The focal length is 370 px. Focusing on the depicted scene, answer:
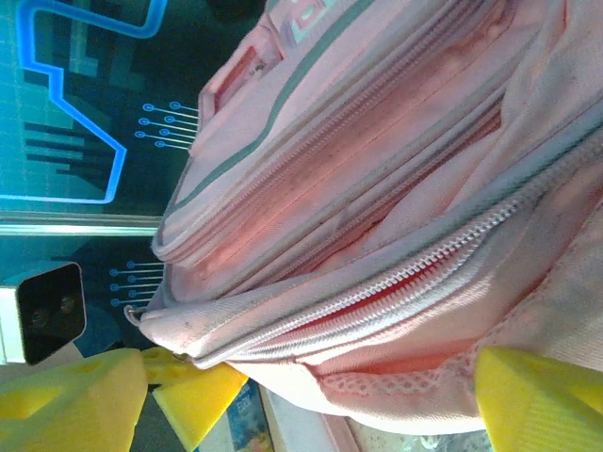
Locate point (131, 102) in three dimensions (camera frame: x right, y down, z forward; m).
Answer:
(-0.278, -0.207, 0.594)

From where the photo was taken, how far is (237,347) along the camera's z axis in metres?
0.131

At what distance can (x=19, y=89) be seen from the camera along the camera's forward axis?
1.734ft

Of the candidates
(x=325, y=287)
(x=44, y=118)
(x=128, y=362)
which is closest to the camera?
(x=128, y=362)

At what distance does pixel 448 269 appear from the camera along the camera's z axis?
0.308 feet

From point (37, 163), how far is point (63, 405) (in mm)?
774

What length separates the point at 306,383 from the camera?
128mm

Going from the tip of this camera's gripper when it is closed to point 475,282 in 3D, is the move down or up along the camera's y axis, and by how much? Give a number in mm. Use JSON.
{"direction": "up", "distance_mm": 21}

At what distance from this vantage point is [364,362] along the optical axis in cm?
11.8

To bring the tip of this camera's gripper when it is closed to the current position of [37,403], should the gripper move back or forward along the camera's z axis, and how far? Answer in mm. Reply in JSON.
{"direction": "back", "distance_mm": 21}

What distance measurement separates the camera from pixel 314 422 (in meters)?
0.372

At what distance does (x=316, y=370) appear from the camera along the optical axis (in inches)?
4.95

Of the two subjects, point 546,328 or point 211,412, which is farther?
point 211,412

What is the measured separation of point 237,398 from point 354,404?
49.3 centimetres

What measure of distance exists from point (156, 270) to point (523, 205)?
95.4 centimetres

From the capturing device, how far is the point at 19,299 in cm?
16.6

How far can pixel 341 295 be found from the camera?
0.347 feet

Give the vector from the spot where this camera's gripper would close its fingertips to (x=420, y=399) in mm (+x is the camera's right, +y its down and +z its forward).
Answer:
(32, 14, 12)

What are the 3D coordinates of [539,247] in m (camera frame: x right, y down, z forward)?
(0.059, 0.004, 0.092)

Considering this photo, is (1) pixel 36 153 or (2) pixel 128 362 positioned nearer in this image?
(2) pixel 128 362

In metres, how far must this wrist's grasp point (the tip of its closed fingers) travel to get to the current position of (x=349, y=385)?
0.034

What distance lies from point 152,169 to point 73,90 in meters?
0.235

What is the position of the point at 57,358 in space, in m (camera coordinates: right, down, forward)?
(-0.127, 0.067, 0.189)

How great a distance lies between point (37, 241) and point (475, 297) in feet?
3.181

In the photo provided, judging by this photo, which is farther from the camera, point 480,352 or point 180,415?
point 180,415

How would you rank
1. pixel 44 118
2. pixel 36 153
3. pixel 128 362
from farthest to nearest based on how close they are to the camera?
pixel 36 153 → pixel 44 118 → pixel 128 362
